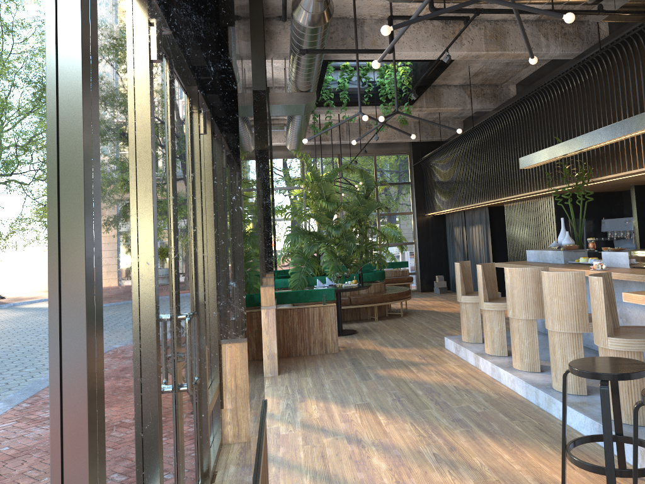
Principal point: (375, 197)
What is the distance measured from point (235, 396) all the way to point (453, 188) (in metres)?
11.4

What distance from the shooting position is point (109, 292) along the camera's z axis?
146cm

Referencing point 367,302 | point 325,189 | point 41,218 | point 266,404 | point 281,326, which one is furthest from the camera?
point 325,189

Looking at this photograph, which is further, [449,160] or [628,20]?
[449,160]

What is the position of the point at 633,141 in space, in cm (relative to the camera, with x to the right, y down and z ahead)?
(285, -62, 620)

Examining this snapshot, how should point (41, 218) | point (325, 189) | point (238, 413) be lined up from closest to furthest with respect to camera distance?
point (41, 218)
point (238, 413)
point (325, 189)

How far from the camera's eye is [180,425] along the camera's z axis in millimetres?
1459

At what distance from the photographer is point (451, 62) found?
8.39 metres

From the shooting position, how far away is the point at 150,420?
145cm

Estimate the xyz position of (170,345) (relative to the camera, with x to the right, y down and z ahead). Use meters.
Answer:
(-0.54, 0.39, 1.47)

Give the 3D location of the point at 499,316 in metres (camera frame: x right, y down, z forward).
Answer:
(1.32, 1.27, 5.98)

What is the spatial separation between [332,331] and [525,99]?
4.49m

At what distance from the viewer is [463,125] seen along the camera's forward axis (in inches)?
578

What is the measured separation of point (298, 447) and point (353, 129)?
35.3 ft

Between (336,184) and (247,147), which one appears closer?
(247,147)

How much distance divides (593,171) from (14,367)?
6.81 m

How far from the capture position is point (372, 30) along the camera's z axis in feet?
24.8

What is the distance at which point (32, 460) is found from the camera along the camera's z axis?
1.19 metres

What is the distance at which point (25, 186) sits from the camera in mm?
1213

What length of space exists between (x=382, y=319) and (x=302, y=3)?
6522 millimetres

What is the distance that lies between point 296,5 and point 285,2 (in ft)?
0.45

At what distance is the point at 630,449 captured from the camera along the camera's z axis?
3409mm

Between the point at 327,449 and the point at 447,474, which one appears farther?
the point at 327,449
